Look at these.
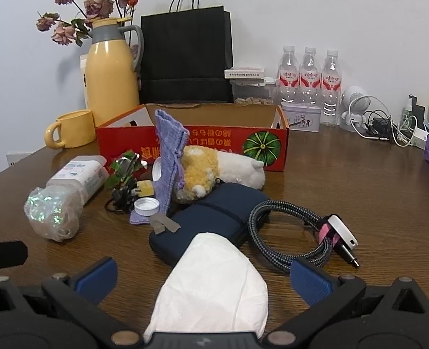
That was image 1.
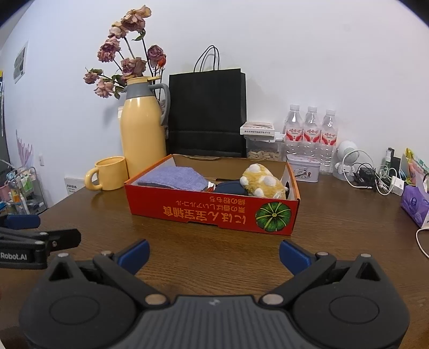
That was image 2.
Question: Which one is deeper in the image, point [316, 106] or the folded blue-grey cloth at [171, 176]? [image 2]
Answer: point [316, 106]

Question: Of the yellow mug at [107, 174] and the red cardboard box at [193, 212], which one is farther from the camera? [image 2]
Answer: yellow mug

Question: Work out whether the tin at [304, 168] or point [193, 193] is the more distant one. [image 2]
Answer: tin at [304, 168]

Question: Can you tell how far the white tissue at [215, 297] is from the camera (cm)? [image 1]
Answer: 17.6

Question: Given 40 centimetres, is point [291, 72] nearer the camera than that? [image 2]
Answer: no

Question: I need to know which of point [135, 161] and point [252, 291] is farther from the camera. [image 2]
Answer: point [135, 161]

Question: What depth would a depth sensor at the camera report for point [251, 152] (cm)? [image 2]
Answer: 58.9

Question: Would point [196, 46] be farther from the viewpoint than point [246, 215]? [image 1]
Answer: yes

